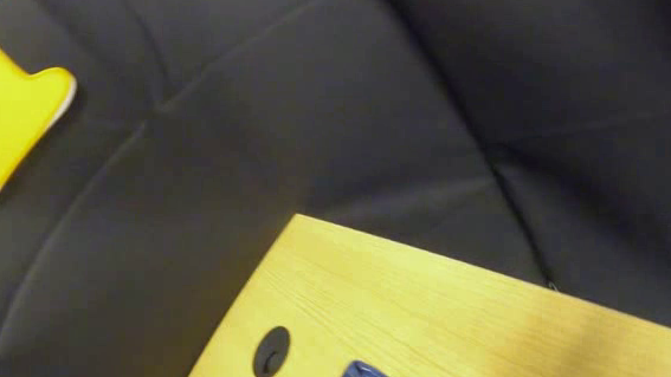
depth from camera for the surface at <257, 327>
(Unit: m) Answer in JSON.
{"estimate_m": 0.306}
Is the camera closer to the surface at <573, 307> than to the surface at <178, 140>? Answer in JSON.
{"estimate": true}
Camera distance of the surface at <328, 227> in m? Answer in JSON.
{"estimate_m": 0.336}
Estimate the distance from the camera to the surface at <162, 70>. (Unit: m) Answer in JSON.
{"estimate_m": 0.318}
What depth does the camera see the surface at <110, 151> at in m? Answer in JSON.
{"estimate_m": 0.307}
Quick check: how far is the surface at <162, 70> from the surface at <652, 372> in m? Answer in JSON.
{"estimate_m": 0.413}
